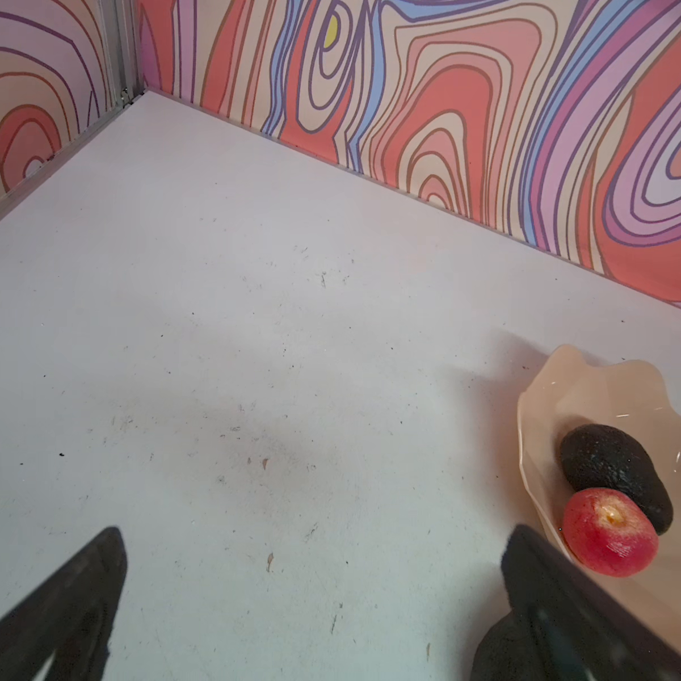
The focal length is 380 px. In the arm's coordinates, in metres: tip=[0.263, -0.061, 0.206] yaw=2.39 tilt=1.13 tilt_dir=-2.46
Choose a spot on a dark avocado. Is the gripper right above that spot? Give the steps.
Dark avocado: at (605, 459)
Where the gripper would land: (222, 607)
Error right in the image ≈ 0.297 m
Error up in the image ≈ 0.093 m
Image right, in the arm's axes = (cos(yaw), sin(yaw)) = (cos(2.39), sin(2.39)) = (-0.731, 0.683)
Image up, in the arm's axes = (-sin(yaw), cos(yaw)) = (-0.683, -0.731)
Move = error right × image right + error up × image up = 0.297 × (-0.731, 0.683) + 0.093 × (-0.683, -0.731) = (-0.281, 0.135) m
New position = tip + move = (0.263, -0.061) + (-0.281, 0.135) = (-0.018, 0.074) m
Length of the move = √((-0.281)² + 0.135²) = 0.312 m
Lined up (within 0.02 m)? 0.312 ≥ 0.02, so no
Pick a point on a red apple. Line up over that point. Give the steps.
Red apple: at (609, 530)
Where the gripper would land: (222, 607)
Error right in the image ≈ 0.265 m
Error up in the image ≈ 0.040 m
Image right, in the arm's axes = (cos(yaw), sin(yaw)) = (cos(2.39), sin(2.39)) = (-0.731, 0.683)
Image up, in the arm's axes = (-sin(yaw), cos(yaw)) = (-0.683, -0.731)
Move = error right × image right + error up × image up = 0.265 × (-0.731, 0.683) + 0.040 × (-0.683, -0.731) = (-0.221, 0.152) m
New position = tip + move = (0.263, -0.061) + (-0.221, 0.152) = (0.042, 0.091) m
Length of the move = √((-0.221)² + 0.152²) = 0.268 m
Lined up before the move (within 0.02 m)? 0.268 ≥ 0.02, so no
